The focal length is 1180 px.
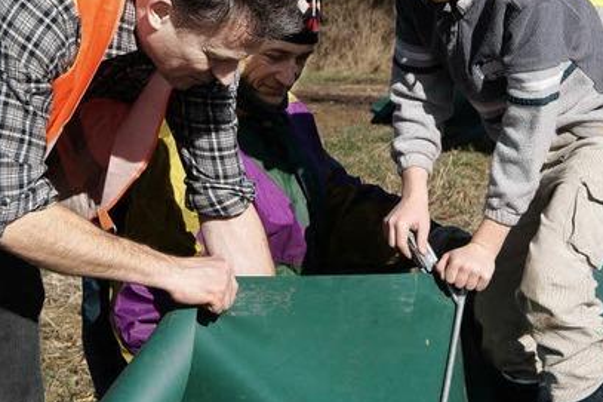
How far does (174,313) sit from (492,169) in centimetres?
85

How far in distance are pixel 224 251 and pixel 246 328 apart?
0.40 metres

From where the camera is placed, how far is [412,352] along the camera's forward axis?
8.91 ft

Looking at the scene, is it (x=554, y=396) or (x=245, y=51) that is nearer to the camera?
(x=245, y=51)

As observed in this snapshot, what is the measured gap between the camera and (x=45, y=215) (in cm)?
217

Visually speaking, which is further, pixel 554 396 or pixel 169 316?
pixel 554 396

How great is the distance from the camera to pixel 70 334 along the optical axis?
431 centimetres

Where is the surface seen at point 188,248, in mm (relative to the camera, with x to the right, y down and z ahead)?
(-304, 128, 3183)

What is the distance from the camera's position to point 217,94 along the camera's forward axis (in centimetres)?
270

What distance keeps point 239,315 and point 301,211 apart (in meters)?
1.06

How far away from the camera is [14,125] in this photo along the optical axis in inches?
83.9

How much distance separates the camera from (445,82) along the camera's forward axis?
3097 mm

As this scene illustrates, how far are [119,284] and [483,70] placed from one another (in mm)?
1082

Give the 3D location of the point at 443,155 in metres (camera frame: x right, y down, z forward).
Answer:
(0.81, -0.26, 6.78)

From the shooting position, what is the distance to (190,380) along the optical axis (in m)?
2.38

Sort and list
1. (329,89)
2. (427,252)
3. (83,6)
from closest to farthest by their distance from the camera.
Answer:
(83,6), (427,252), (329,89)

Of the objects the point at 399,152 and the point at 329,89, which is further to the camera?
the point at 329,89

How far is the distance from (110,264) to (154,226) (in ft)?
3.17

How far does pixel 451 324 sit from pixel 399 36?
30.7 inches

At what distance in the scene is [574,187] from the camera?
2.85m

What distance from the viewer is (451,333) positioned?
2.78 metres

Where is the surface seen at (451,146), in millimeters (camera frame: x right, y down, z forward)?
(892, -327, 7071)

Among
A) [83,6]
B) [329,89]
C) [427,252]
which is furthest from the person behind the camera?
[329,89]
